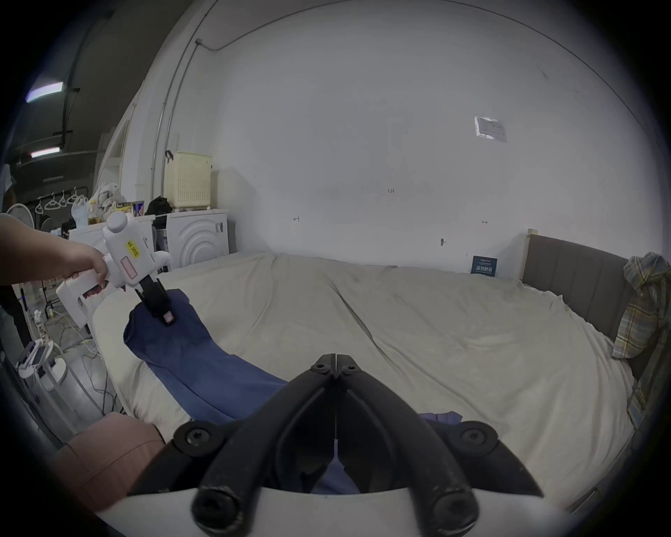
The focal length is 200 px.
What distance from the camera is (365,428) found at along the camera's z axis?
60 mm

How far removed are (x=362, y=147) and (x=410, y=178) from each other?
0.37m

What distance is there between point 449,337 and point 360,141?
1.21 m

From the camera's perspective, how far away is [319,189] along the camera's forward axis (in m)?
1.27

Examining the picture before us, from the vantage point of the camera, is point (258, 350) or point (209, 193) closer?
point (258, 350)

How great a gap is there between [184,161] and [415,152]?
5.453ft

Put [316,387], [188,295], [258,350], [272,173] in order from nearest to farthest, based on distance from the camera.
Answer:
[316,387], [258,350], [188,295], [272,173]

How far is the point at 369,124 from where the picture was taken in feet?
3.46

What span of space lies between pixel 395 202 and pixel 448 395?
108.2cm

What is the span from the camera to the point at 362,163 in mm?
1138

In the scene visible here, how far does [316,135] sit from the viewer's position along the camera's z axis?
117.6cm

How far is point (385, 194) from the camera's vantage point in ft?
3.74

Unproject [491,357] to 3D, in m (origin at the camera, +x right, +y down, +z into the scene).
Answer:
(0.371, 0.209, 0.344)

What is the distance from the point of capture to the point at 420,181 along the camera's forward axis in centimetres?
105.4

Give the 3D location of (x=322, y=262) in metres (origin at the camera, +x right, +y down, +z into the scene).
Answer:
(-0.073, -0.037, 1.148)

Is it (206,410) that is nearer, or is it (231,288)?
(206,410)

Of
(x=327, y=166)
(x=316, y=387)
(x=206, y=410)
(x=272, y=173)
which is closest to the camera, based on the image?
(x=316, y=387)

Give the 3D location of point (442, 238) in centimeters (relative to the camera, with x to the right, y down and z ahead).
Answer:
(65.2, -18.4, 109.1)

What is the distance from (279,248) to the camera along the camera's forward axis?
58.02 inches

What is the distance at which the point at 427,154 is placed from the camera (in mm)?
996

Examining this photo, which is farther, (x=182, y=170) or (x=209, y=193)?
(x=209, y=193)

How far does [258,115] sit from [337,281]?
1.55m

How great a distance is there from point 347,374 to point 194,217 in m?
1.48
